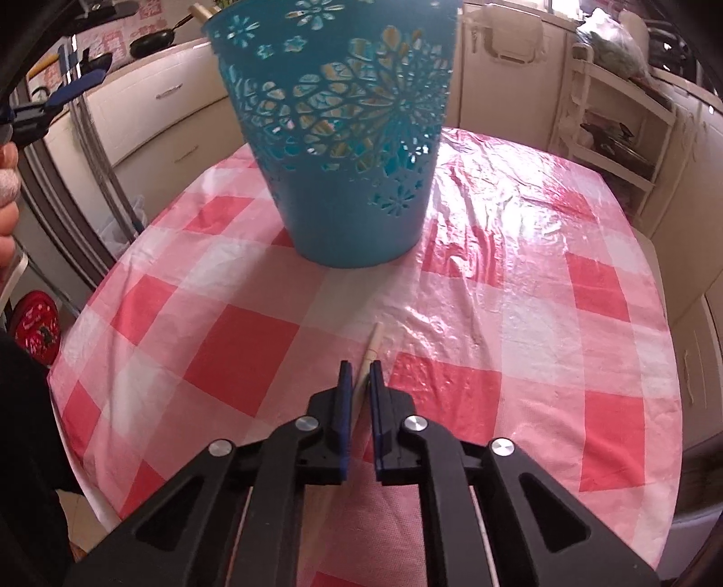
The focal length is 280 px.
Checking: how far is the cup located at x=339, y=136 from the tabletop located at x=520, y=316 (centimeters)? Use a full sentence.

Measured point to point, the cup located at x=339, y=136 and the tabletop located at x=520, y=316 are 13.3 cm apart.

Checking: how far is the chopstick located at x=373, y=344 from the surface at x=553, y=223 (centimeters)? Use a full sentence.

Measured point to point, the chopstick located at x=373, y=344 and the surface at x=553, y=223 are 18.8 cm apart.

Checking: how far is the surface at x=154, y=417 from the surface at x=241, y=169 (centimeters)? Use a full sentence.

Measured point to point, the surface at x=154, y=417 and the surface at x=241, y=169 are 27.7 cm apart.

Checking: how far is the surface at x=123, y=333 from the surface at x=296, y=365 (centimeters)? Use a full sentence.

Measured point to point, the surface at x=123, y=333 and the surface at x=296, y=365 are 14.9 cm apart.

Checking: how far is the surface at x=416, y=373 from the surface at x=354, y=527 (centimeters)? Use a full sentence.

Measured point to point, the surface at x=416, y=373 and the surface at x=354, y=527 are 7.8 cm apart.

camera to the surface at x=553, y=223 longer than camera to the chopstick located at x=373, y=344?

Yes

